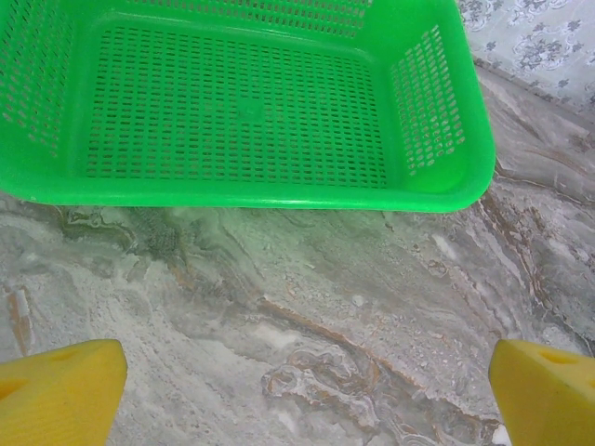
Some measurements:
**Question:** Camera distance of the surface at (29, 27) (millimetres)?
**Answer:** 259 mm

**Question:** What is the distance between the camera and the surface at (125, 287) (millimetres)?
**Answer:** 284 mm

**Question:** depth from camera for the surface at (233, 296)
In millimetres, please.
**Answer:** 303 mm

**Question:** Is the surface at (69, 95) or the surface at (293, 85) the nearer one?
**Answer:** the surface at (69, 95)

